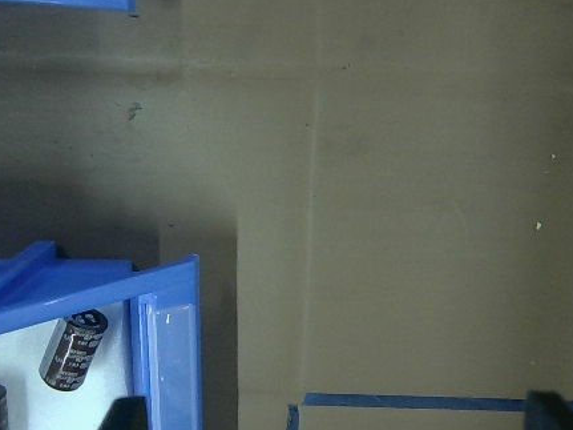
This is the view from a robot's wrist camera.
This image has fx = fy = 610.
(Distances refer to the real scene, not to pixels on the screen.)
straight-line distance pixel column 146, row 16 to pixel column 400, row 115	179 mm.
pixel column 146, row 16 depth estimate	393 mm.
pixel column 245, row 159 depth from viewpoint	417 mm.
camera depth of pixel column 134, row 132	412 mm.
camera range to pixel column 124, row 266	429 mm.
